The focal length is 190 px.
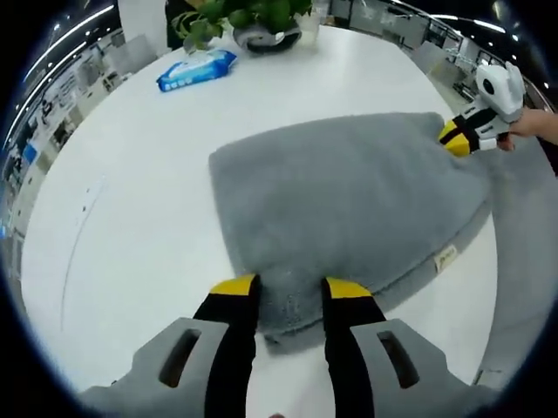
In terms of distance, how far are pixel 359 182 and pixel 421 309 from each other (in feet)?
0.438

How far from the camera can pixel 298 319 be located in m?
0.103

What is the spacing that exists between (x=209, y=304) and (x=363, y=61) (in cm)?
59.2

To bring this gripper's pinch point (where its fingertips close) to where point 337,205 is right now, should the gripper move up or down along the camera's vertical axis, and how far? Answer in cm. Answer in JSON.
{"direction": "up", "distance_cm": 4.8}

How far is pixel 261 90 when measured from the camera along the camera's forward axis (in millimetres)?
261

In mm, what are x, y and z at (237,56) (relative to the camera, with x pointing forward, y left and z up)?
(364, 131, 387)

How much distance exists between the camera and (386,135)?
0.189 m

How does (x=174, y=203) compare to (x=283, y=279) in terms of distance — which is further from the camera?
(x=174, y=203)

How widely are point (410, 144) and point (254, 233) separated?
0.210m

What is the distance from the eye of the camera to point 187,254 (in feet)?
0.454

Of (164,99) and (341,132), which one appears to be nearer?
(341,132)

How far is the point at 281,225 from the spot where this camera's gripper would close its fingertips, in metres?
0.035

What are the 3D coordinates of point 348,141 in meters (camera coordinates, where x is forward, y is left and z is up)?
(0.179, -0.064, 0.063)

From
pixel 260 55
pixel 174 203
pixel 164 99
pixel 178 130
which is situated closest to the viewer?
pixel 174 203

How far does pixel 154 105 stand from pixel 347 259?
1.333 ft

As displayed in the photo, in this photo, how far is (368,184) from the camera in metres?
0.154

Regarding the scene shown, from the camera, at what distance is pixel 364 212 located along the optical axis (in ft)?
0.463

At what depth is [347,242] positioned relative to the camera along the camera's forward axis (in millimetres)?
129

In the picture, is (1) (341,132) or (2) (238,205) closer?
(2) (238,205)

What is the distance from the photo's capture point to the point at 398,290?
0.117 m

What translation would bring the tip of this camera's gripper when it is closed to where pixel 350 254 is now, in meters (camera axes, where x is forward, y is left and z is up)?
(0.001, -0.048, 0.012)

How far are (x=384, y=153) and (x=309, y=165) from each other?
0.088 metres

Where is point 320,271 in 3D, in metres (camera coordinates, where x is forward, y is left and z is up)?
(0.119, -0.023, -0.047)

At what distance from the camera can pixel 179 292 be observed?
0.400 feet

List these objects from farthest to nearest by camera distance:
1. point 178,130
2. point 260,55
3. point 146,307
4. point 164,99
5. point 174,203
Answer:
point 260,55
point 164,99
point 178,130
point 174,203
point 146,307

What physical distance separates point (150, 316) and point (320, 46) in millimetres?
713

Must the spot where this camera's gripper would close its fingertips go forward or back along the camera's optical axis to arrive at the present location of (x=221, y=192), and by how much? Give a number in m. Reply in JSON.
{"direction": "forward", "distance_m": 0.027}
